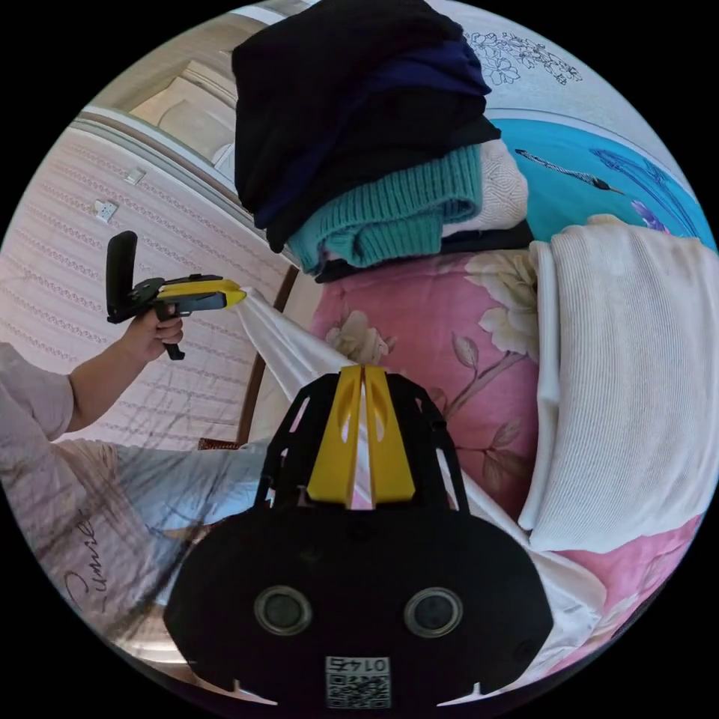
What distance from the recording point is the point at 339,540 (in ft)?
0.136

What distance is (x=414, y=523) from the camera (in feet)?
0.147

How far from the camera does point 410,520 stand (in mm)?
46

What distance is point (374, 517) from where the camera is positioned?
0.155 ft
